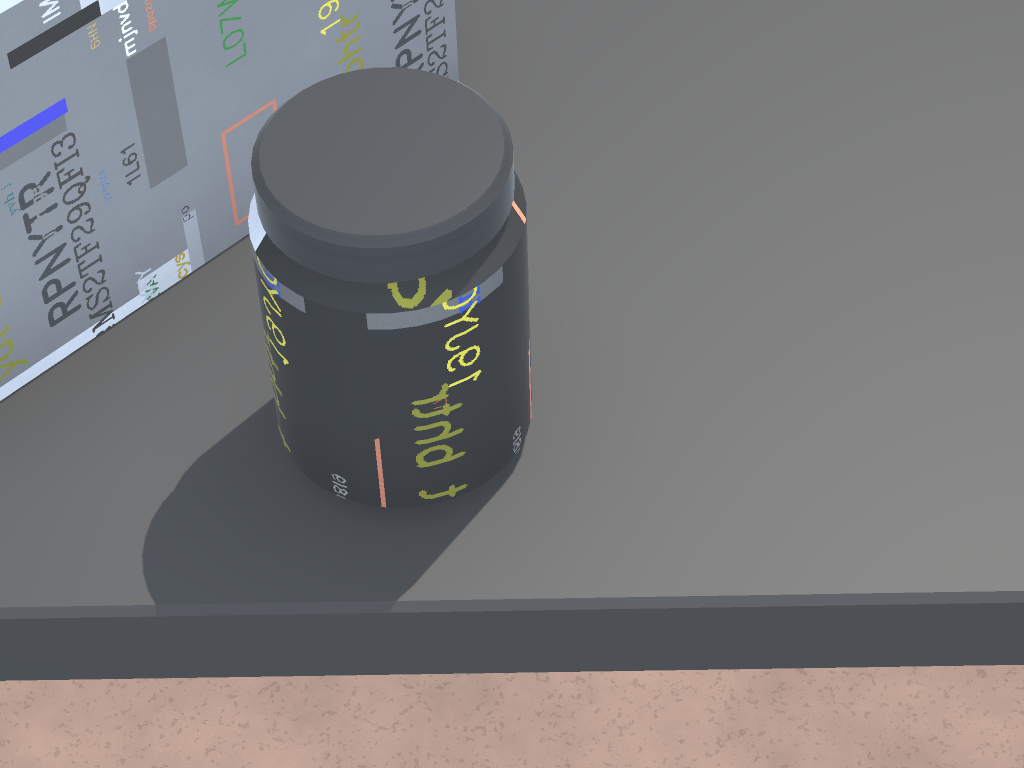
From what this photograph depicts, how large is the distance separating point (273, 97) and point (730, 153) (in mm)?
131

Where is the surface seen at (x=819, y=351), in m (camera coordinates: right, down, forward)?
(0.080, -0.008, 0.624)

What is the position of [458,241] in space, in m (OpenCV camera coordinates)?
(-0.012, -0.031, 0.528)

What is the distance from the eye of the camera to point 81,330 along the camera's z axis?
0.627 meters

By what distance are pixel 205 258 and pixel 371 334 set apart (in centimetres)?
12.3

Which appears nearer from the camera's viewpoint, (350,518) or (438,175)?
(438,175)

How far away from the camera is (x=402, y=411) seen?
55.8 cm

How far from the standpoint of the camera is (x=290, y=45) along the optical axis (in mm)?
626

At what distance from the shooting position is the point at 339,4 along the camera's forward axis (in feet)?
2.072

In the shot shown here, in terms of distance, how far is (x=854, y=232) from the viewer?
2.139 feet

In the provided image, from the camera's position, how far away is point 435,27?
2.190 ft

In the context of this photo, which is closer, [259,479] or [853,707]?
[259,479]

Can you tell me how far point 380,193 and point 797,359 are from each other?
14.3 centimetres

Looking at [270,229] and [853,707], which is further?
[853,707]

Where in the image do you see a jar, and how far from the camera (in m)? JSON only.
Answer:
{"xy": [393, 285], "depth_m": 0.533}

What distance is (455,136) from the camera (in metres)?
0.541

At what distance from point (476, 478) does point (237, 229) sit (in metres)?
0.114

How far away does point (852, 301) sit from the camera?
25.01 inches
